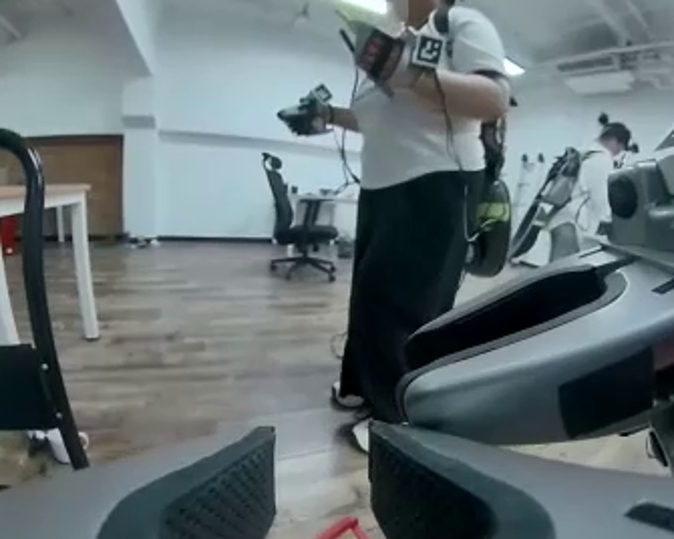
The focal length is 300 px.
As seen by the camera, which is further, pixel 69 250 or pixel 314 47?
pixel 314 47

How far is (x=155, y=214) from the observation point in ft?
11.309

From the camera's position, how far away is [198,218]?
3.805 meters

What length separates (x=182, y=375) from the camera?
1.102 m

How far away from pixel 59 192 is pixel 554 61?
506.1 cm

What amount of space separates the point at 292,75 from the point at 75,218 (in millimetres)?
3568

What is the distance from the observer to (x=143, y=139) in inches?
124.34

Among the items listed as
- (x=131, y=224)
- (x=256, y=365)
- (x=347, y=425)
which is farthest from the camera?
(x=131, y=224)

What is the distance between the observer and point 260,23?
10.772ft

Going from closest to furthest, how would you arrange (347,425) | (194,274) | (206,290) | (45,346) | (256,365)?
1. (45,346)
2. (347,425)
3. (256,365)
4. (206,290)
5. (194,274)

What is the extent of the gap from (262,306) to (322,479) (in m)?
1.314

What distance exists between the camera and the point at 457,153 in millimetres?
675

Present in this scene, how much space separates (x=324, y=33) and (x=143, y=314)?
4231mm

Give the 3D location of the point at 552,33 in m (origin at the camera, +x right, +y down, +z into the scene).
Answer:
(2.840, -3.080, 2.945)

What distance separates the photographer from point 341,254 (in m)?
3.979

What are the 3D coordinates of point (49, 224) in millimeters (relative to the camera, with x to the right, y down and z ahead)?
(-3694, -610, 2978)

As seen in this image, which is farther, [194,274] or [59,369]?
[194,274]

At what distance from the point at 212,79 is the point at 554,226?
396.5cm

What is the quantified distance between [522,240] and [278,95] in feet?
11.193

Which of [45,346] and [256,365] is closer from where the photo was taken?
[45,346]

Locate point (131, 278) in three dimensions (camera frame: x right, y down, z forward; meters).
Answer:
(-1.639, 0.068, 2.138)

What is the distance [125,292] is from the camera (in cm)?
184.6

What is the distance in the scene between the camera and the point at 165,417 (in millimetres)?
865
